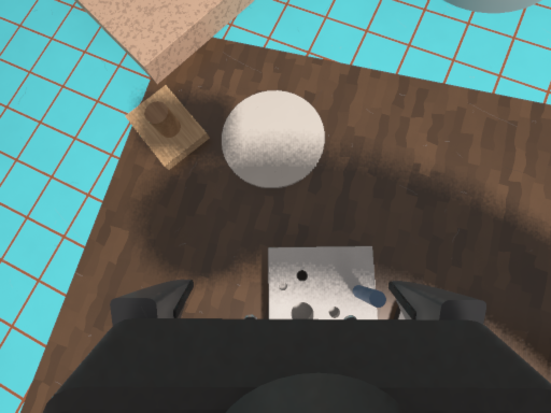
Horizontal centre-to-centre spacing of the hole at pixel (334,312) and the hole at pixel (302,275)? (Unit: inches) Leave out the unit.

1.4

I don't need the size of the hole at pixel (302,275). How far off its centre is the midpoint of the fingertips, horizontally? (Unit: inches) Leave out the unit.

0.3

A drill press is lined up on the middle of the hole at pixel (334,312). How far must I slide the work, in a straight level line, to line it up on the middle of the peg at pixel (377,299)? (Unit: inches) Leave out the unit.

0.9

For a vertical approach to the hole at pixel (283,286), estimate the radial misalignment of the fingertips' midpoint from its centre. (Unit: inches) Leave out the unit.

0.4

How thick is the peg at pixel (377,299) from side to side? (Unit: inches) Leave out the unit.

0.4

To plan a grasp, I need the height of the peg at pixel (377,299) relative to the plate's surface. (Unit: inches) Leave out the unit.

2.0

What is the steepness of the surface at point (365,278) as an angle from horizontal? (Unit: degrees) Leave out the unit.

0

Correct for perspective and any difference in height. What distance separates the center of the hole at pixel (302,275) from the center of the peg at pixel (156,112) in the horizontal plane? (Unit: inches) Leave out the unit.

6.9

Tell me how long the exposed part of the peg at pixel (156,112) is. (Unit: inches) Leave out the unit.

1.1

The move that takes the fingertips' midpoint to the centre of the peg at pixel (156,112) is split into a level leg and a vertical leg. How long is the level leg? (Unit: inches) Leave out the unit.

6.8

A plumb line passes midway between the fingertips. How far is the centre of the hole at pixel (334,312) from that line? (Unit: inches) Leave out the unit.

1.5

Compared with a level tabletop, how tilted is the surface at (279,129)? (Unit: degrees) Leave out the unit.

0

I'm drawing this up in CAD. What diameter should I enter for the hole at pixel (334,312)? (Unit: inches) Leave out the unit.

0.3

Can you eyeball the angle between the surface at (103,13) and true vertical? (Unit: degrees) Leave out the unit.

90

